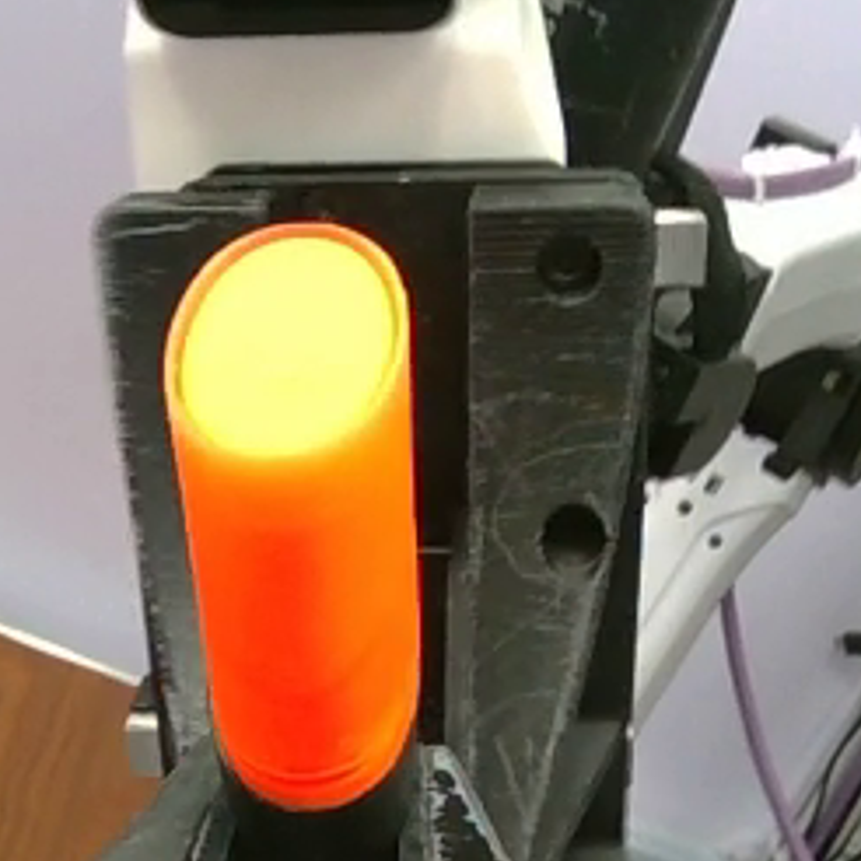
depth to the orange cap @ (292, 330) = 9 cm
